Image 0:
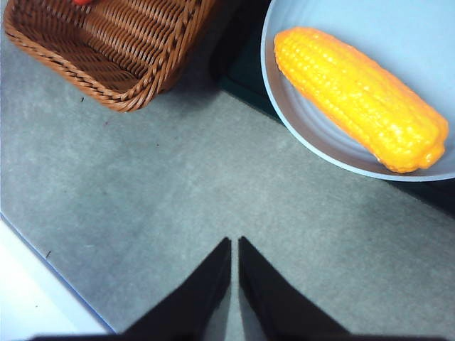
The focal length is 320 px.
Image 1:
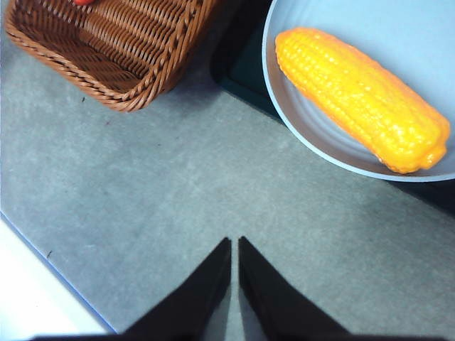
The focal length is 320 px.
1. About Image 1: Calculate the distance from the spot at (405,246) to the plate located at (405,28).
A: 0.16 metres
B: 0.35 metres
A
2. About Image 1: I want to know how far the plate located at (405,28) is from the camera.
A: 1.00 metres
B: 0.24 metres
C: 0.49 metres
B
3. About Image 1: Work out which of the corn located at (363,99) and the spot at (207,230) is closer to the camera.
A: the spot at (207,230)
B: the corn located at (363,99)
B
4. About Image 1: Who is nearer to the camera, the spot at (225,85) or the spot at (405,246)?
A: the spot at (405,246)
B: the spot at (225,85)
A
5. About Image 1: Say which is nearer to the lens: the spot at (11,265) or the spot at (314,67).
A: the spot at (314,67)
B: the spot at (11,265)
A
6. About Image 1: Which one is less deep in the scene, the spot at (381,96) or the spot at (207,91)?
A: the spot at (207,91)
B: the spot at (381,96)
B
